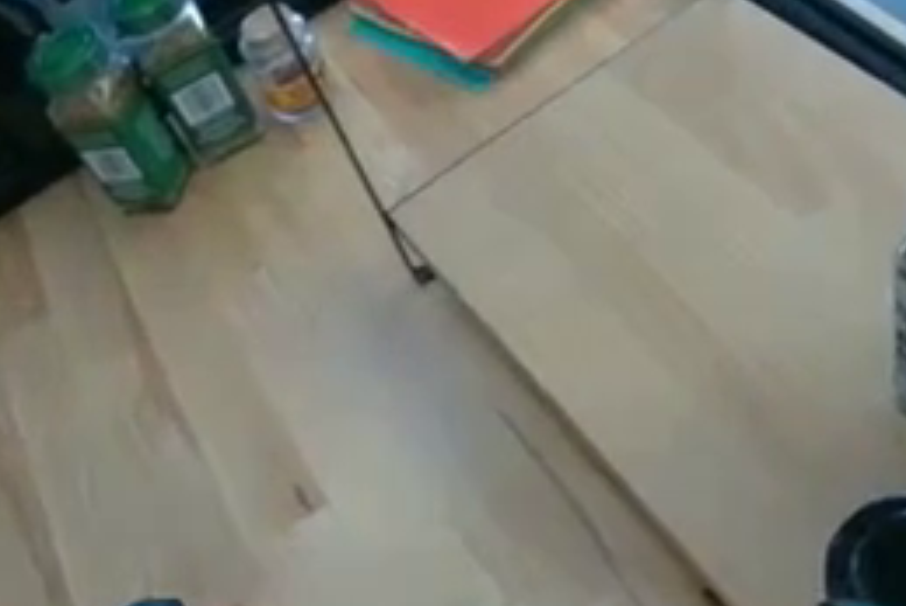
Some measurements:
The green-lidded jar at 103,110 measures 49 millimetres across.
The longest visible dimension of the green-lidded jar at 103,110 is 110 millimetres.
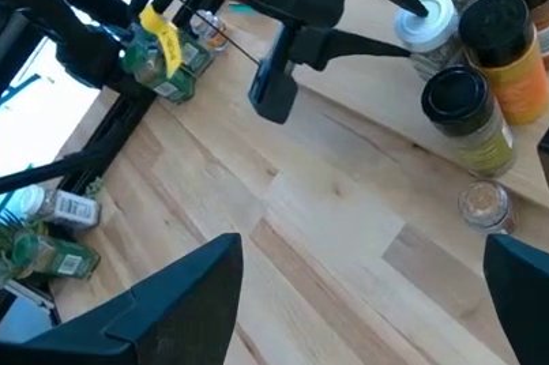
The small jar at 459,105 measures 35 millimetres across.
